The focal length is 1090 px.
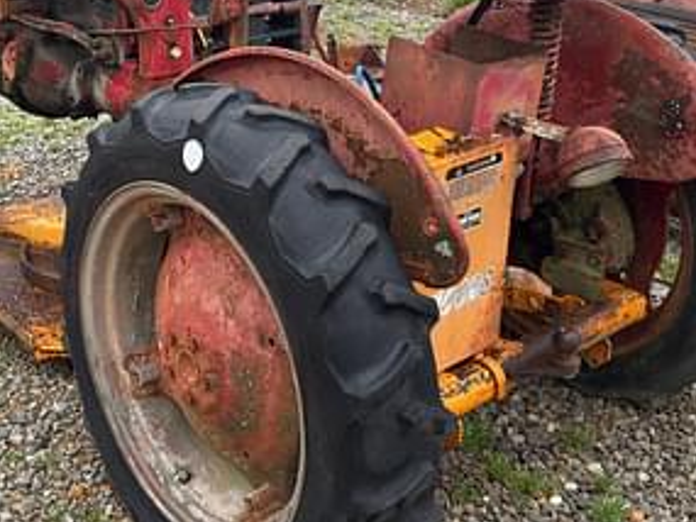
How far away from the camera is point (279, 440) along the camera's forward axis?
92.1 inches

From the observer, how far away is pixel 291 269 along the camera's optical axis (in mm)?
1938

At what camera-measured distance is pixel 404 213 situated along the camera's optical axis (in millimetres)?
2086

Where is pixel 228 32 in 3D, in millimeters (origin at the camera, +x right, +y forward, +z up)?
(-396, 3557, 755)

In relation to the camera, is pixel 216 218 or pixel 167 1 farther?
pixel 167 1

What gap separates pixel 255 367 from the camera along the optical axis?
7.56 ft

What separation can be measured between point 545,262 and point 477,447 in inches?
20.6

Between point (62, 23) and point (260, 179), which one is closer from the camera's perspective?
point (260, 179)

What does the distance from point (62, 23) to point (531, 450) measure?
1.88 meters

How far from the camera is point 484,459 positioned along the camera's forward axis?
2.92 metres

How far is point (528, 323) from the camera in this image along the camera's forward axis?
2.79m

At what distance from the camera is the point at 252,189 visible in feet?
6.50

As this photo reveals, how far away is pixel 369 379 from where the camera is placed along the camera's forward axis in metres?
1.94

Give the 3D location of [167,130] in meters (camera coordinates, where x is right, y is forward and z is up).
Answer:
(-0.36, 2.15, 0.26)

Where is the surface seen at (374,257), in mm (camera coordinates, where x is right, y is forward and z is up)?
(46, 1959, 8)

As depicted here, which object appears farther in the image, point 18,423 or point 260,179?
point 18,423

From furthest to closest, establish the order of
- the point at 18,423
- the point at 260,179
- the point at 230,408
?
the point at 18,423 → the point at 230,408 → the point at 260,179

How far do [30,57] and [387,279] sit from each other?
1.95 meters

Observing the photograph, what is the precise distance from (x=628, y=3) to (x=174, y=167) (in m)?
3.22

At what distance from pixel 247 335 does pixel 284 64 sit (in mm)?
570

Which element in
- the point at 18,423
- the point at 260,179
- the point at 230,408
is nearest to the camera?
the point at 260,179

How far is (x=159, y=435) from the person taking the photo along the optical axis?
103 inches

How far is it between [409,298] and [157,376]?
2.80ft
